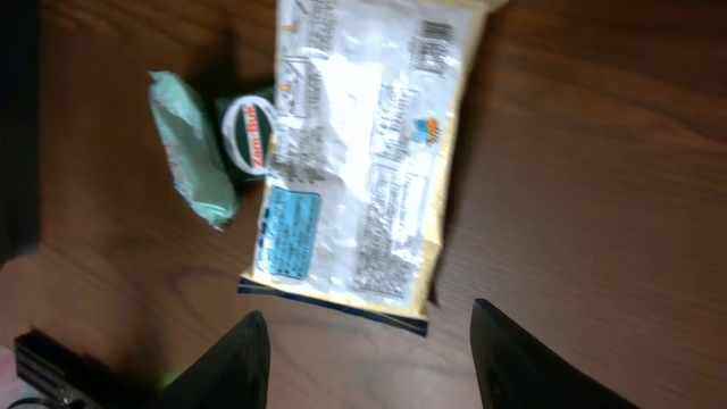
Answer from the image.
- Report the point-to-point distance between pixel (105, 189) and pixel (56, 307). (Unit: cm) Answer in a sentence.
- Pixel (105, 189) and pixel (56, 307) are 20.1 cm apart.
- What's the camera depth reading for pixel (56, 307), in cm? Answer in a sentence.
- From where the picture was taken, pixel (56, 307) is about 45.3 cm away.
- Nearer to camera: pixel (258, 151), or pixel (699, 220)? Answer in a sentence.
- Comparing how far pixel (258, 151) and pixel (699, 220) are from the camera, the nearer is pixel (699, 220).
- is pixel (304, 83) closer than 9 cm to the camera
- No
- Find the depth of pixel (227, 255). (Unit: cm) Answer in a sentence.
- The camera sees pixel (227, 255) at a depth of 32.7 cm.
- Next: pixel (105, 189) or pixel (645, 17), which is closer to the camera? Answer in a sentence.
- The nearer to the camera, of pixel (105, 189) and pixel (645, 17), is pixel (645, 17).
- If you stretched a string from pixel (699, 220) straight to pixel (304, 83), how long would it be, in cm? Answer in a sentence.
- In the real scene, pixel (699, 220) and pixel (304, 83) are separated by 22.4 cm, point to point.
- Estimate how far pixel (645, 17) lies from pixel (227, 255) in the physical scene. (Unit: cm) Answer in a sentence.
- Pixel (227, 255) and pixel (645, 17) sit about 33.0 cm from each other.
